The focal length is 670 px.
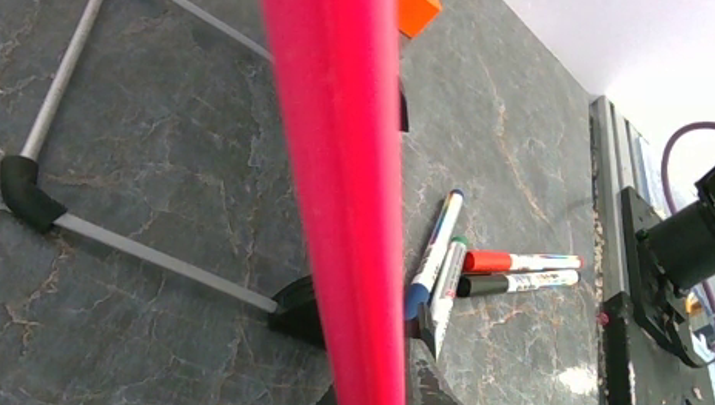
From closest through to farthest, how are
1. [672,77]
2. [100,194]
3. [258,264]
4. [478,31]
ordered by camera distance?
1. [100,194]
2. [258,264]
3. [478,31]
4. [672,77]

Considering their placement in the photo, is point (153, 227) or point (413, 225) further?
point (413, 225)

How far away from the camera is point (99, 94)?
0.879 feet

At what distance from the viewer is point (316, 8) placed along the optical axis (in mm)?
45

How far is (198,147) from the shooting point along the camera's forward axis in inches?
11.32

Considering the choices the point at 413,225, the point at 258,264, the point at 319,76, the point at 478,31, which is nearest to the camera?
the point at 319,76

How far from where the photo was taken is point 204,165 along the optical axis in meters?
0.283

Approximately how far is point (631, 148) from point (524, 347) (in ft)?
1.559

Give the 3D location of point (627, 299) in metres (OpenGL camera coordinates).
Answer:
(0.207, -0.074, -0.495)

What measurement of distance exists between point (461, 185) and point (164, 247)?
22.9 centimetres

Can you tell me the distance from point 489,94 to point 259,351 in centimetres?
37.2

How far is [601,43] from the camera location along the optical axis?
2.586 feet

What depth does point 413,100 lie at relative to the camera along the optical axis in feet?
1.479

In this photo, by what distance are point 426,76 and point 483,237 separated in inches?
5.50

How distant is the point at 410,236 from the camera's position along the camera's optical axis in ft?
1.163

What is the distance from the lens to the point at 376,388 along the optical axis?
0.069 m

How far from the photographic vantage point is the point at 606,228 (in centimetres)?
56.4

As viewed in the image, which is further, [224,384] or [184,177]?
[184,177]

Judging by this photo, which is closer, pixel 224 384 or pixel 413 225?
pixel 224 384

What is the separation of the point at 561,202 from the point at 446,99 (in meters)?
0.129

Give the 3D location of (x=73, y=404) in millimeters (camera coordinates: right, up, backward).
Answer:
(-81, -58, -190)

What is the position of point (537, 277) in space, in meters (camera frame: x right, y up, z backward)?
(0.111, -0.047, -0.405)

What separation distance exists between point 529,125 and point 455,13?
124 mm
